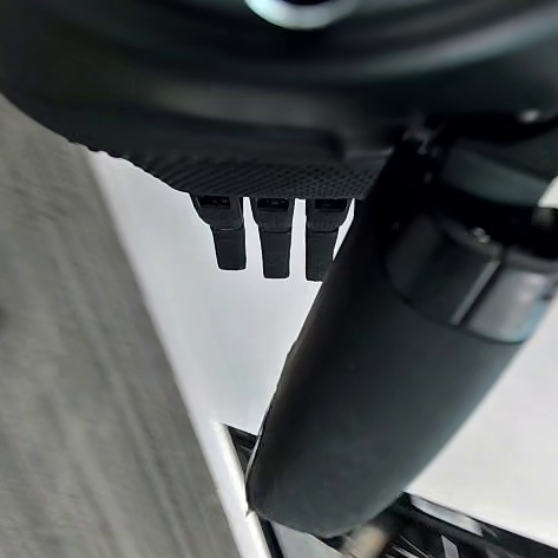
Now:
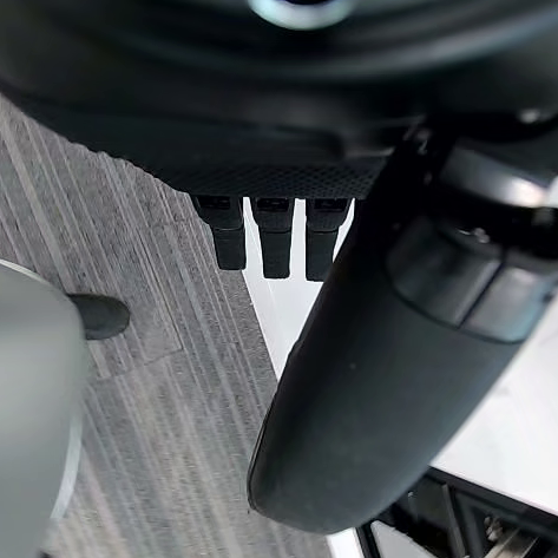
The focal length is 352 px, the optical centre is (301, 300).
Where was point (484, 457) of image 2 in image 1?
hidden
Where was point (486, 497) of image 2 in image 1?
hidden
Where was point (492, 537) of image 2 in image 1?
hidden
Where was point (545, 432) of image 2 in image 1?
hidden
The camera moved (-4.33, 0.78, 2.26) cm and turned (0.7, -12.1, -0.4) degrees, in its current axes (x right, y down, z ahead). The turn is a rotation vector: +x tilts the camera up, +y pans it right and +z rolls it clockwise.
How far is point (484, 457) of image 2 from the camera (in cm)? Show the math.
Match in image 1: hidden, so can't triangulate
Estimated depth ≈ 36.4 cm
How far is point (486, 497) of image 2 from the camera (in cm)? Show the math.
Match in image 1: hidden, so can't triangulate
Estimated depth ≈ 37.9 cm
